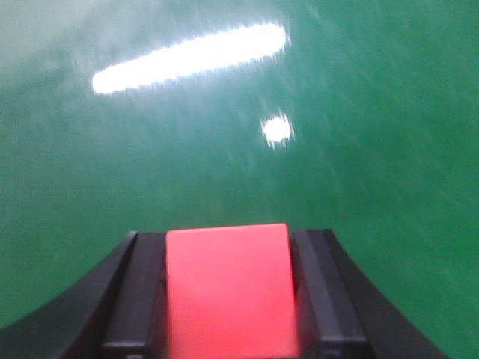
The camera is 153 millimeters above the tabletop.
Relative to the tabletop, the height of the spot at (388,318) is 56 millimeters.
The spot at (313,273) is 59 millimeters above the tabletop.
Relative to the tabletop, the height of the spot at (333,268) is 57 millimeters.
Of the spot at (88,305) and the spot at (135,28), the spot at (88,305) is higher.
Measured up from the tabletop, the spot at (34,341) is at 66 millimeters.
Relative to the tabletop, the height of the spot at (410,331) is 57 millimeters.
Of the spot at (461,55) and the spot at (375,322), the spot at (375,322) is higher.
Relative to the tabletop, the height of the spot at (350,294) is 58 millimeters.
